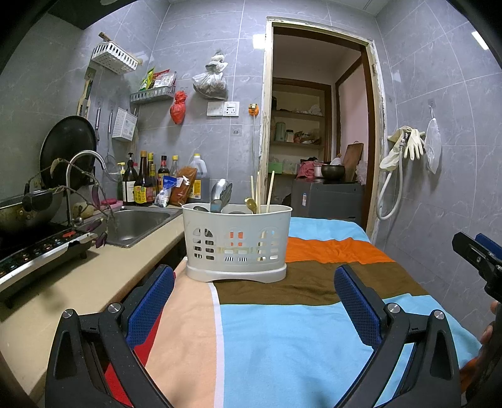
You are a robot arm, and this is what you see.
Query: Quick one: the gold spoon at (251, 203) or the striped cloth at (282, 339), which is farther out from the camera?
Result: gold spoon
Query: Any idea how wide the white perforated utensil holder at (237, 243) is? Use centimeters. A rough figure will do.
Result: 17
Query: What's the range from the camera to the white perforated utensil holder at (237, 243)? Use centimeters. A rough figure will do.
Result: 31
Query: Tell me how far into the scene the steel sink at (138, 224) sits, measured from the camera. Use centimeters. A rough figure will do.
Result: 77
